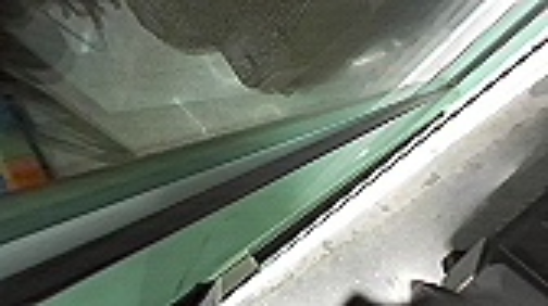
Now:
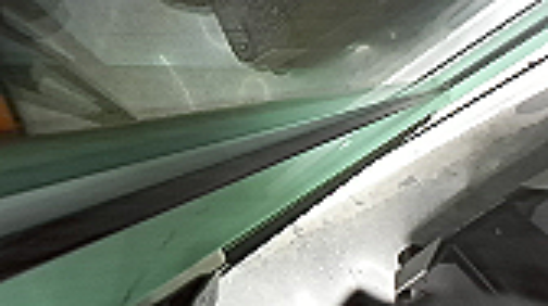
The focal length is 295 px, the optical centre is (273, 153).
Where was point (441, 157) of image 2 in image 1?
[462, 151]
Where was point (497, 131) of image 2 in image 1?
[514, 117]
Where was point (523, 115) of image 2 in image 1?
[539, 96]
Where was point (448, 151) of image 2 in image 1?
[467, 143]
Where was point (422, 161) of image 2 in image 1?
[442, 157]
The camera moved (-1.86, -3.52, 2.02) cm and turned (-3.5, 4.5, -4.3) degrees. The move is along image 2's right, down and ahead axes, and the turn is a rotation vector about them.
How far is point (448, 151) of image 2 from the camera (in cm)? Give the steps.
Match in image 1: (467, 143)
Lens distortion: small
Without the rotation = (467, 143) rotated by (3.5, -4.5, 4.3) degrees = (437, 139)
Parallax in y = 139 − 151 = -12 px
Pixels from centre = 139 − 153 = -14 px
Depth = (focal length × move down − pixels from centre × move ahead) / parallax = (295 × (-3.52) − (-14) × 2.02) / (-12) = (-1038.4 − (-28.28)) / (-12) = -1010.12 / (-12) = 84.2 cm
